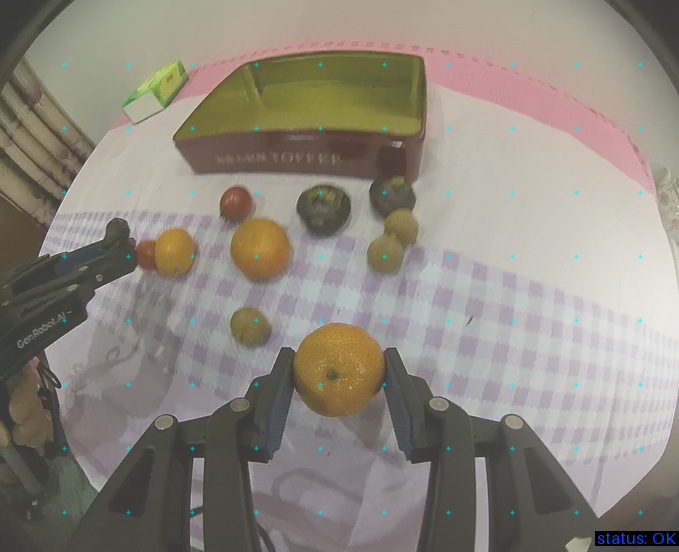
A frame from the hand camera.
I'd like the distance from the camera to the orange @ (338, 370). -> 0.096 metres
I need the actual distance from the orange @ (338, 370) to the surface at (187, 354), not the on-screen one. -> 0.139 metres
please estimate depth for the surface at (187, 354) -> 0.171 metres
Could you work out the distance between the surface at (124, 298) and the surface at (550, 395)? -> 0.376 metres
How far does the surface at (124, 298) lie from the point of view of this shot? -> 0.196 metres
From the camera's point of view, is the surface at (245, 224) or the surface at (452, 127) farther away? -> the surface at (452, 127)
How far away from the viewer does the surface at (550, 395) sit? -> 0.131 metres
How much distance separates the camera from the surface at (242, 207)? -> 0.189 metres
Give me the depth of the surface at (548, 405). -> 0.129 metres
